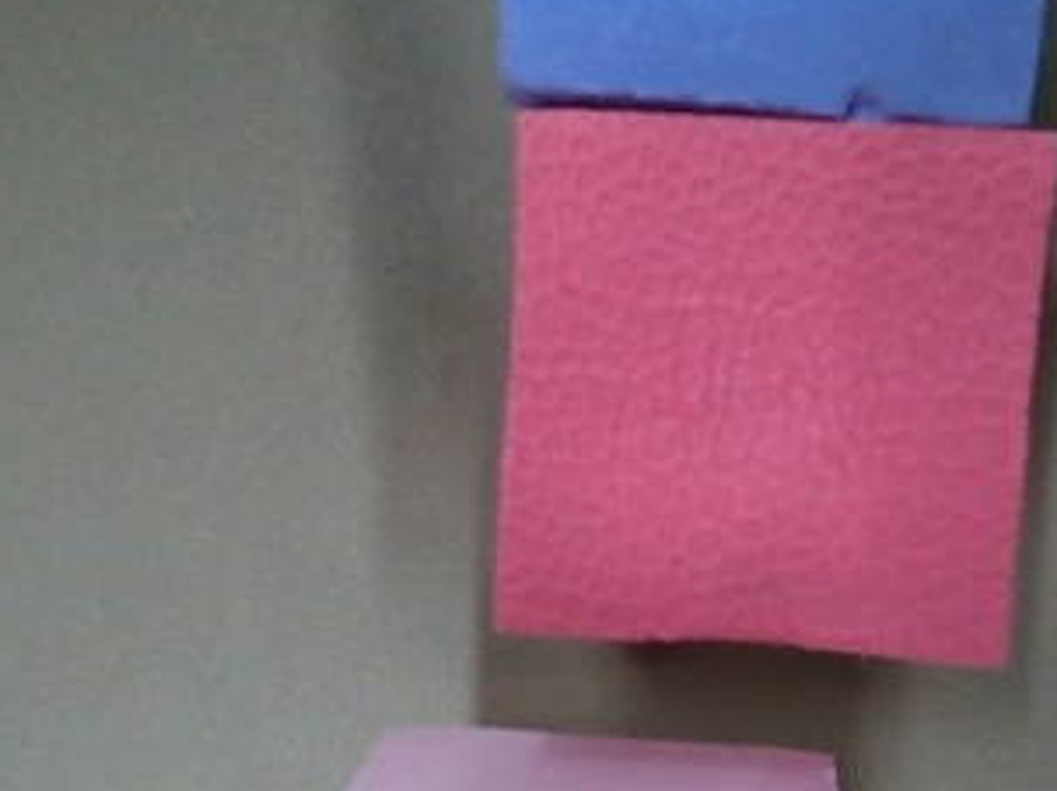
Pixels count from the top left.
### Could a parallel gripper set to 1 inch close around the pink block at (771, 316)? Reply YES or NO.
NO

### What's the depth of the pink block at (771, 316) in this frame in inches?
The estimated depth of the pink block at (771, 316) from the camera is 6.1 inches.

